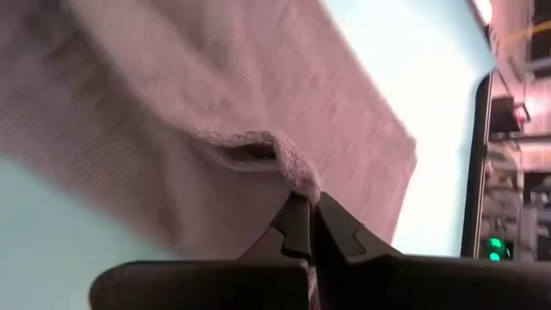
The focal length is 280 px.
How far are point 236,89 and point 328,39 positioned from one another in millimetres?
106

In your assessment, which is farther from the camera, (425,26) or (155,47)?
(425,26)

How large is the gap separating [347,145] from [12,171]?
0.213 meters

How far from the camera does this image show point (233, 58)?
170 millimetres

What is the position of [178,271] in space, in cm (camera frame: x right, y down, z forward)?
(-1.2, 1.4, 3.4)

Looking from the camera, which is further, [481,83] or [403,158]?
[481,83]

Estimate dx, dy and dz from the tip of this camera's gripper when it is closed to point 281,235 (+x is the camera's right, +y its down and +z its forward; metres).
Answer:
(-0.010, 0.001, -0.040)

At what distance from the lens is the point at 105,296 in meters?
0.035

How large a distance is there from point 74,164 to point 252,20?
0.437 ft

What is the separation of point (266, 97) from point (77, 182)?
0.382 ft

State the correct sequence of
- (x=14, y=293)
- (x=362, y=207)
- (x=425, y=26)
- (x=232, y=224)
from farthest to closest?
(x=425, y=26), (x=362, y=207), (x=232, y=224), (x=14, y=293)

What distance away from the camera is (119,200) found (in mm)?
132

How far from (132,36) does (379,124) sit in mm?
225

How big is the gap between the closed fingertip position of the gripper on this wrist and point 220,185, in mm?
65

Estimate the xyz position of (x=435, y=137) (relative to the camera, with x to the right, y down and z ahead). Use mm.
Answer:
(206, -26, 362)

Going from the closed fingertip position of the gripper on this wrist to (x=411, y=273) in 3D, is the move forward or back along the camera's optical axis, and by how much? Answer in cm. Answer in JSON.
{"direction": "back", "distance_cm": 7.2}

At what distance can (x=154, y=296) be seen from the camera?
0.035 m

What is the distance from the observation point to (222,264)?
0.116 feet

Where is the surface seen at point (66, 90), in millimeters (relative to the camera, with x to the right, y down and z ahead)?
(-91, -29, 120)

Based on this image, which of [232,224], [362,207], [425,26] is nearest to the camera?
[232,224]

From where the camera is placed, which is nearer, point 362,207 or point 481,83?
point 362,207

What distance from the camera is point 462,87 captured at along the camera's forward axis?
42.6 centimetres

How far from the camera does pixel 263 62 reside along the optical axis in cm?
18.7

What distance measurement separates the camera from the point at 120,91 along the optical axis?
0.434 feet

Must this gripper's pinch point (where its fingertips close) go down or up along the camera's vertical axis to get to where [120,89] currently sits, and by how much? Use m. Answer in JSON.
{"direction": "up", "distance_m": 0.051}

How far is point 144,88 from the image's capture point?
136mm

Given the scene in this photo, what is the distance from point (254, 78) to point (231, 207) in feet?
0.272
